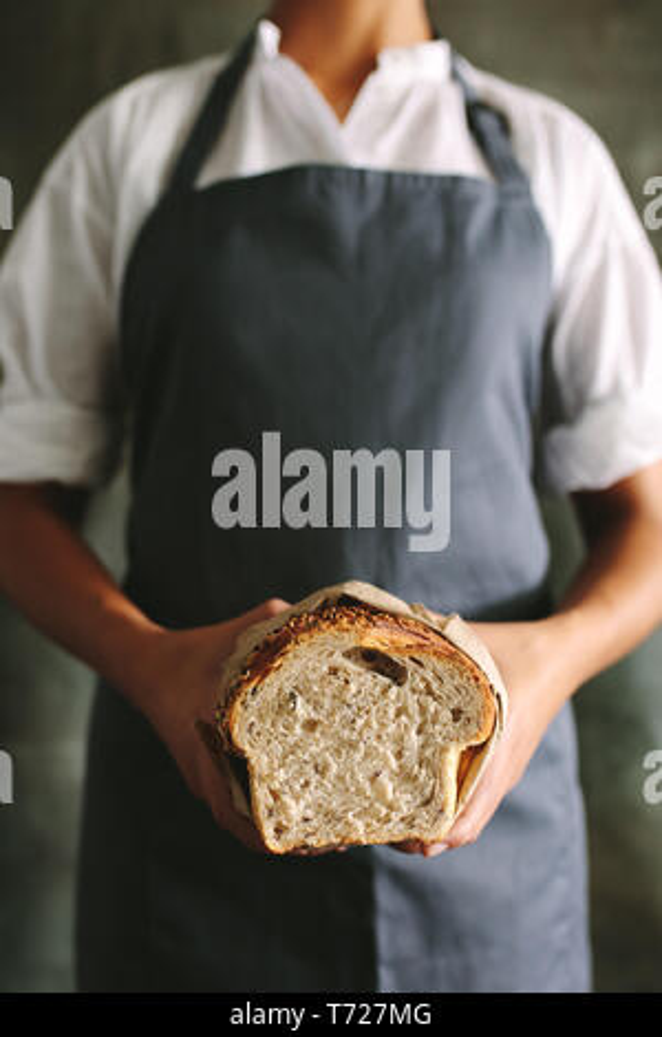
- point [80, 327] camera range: 0.94 metres
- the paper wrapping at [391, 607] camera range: 0.70 metres
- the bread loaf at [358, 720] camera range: 0.71 metres
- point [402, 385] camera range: 0.87 metres
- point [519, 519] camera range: 0.92 metres
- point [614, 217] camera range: 0.94 metres
